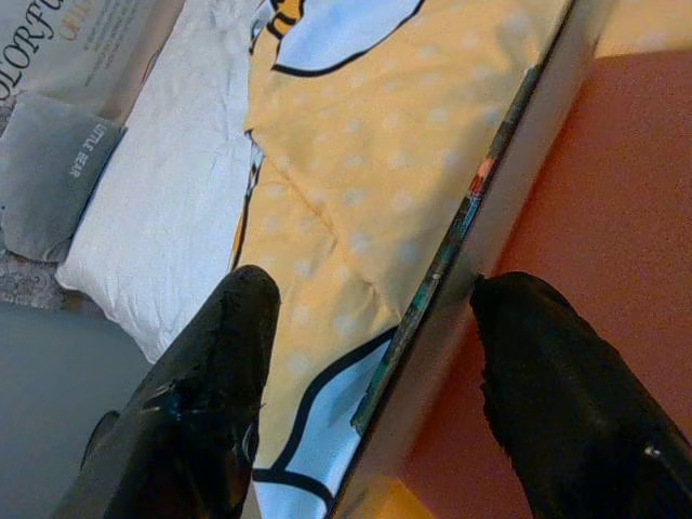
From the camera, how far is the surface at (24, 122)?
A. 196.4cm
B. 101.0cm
B. 101.0cm
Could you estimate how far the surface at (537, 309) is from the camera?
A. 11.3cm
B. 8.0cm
B. 8.0cm
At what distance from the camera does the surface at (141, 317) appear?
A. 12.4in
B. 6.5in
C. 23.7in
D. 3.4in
C. 23.7in
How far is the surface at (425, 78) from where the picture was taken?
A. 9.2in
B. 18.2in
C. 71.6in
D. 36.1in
A. 9.2in
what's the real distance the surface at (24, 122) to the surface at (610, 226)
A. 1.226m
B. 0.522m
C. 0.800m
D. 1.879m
A. 1.226m
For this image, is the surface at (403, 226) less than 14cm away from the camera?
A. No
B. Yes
A. No
